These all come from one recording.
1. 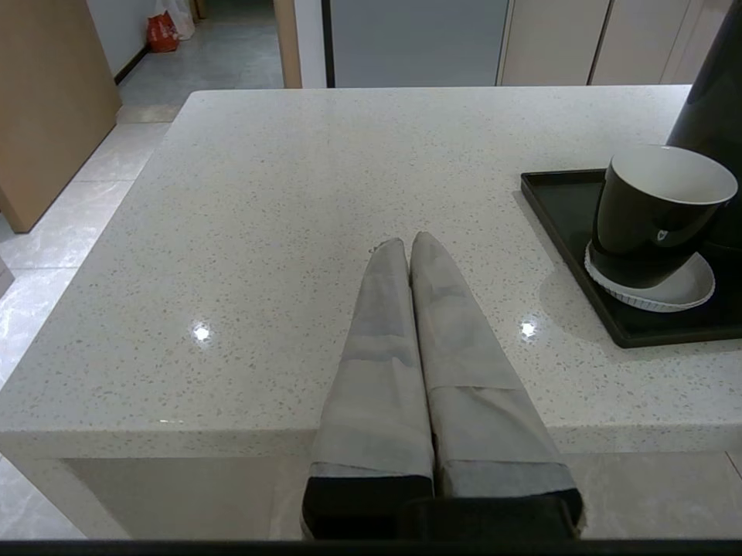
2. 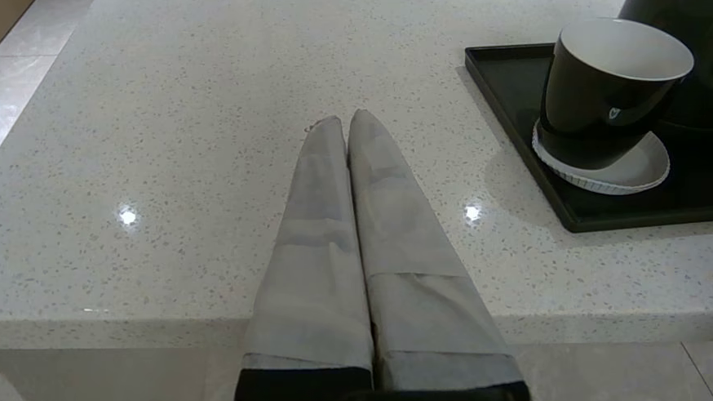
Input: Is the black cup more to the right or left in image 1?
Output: right
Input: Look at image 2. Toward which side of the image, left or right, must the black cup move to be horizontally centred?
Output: left
